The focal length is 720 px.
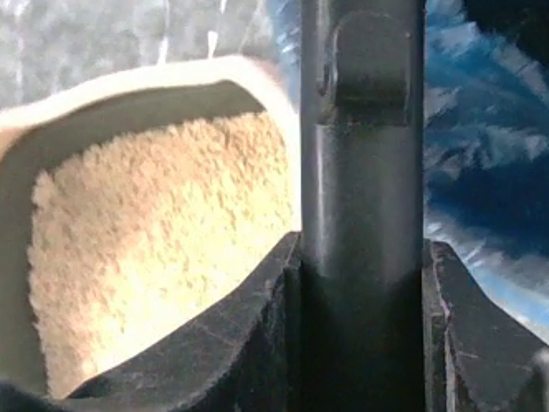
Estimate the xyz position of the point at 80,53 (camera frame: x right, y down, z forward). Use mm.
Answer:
(-150, -121, 595)

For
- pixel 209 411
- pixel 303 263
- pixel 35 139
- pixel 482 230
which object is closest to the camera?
pixel 209 411

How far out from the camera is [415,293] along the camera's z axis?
0.401ft

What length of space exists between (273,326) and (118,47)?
20.17 inches

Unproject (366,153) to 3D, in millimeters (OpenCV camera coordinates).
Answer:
(16, -9, 122)

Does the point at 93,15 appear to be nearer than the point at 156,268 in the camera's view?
No

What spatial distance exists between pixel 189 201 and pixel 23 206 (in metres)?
0.111

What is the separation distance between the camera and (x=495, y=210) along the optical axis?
20.7 cm

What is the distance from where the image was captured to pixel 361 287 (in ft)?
0.400

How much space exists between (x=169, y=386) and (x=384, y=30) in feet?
0.219

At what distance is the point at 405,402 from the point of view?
12.1 cm

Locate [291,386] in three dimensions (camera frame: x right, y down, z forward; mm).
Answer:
(3, 28, 116)

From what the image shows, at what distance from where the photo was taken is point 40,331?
533 millimetres

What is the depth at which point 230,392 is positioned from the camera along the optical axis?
0.255ft

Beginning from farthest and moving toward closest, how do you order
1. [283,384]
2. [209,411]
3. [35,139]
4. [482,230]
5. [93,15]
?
[93,15], [35,139], [482,230], [283,384], [209,411]

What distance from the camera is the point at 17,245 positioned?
52.5 centimetres

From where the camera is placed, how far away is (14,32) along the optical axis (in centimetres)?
62.3

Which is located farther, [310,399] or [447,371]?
[310,399]

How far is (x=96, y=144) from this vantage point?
53.7 centimetres

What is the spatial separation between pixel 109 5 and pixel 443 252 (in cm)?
51.8

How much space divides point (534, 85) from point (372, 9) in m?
0.145

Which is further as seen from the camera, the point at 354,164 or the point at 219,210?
the point at 219,210
